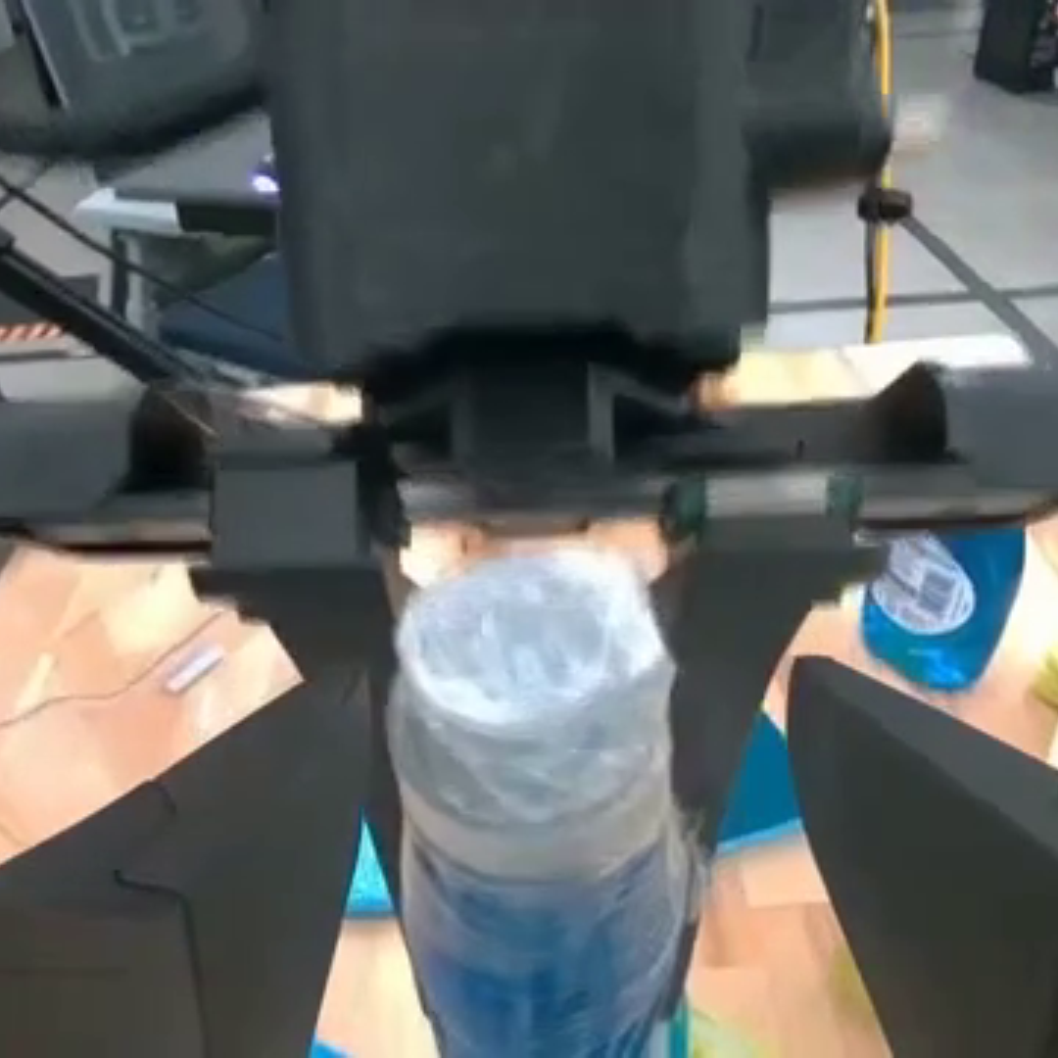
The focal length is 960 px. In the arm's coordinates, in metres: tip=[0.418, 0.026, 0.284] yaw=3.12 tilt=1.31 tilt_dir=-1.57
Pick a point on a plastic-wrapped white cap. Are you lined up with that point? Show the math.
Plastic-wrapped white cap: pixel (536, 662)
Spot straight below the gripper: (589, 696)
Gap right in the picture ≈ -0.006 m
Gap up in the picture ≈ -0.007 m (measured in the arm's xy plane; from this camera angle, the point appears above the landing spot)
Picture right, in the arm's axes = (cos(yaw), sin(yaw)) = (cos(3.12), sin(3.12)) = (-1.000, 0.022)
Picture up, in the arm's axes = (-sin(yaw), cos(yaw)) = (-0.022, -1.000)
Move = gap right × picture right + gap up × picture up = -0.006 × (-1.000, 0.022) + (-0.007) × (-0.022, -1.000) = (0.006, 0.007) m
Goal = tip + move = (0.418, 0.026) + (0.006, 0.007) = (0.424, 0.033) m
Length of the move = √(0.006² + 0.007²) = 0.009 m
Lined up (within 0.02 m)? 0.009 < 0.02, so yes
